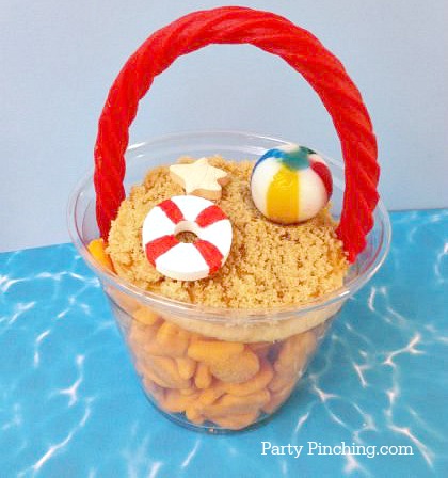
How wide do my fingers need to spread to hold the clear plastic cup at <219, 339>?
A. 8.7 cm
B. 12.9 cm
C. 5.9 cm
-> A. 8.7 cm
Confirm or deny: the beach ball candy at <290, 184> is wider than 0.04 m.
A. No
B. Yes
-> A. No
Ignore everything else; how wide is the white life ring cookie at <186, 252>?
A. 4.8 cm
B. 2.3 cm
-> B. 2.3 cm
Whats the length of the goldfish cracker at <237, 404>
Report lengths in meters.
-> 0.020 m
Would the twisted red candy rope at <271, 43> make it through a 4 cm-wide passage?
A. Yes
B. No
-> B. No
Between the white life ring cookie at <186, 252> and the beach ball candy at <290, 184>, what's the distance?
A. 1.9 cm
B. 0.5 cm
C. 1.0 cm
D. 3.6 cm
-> D. 3.6 cm
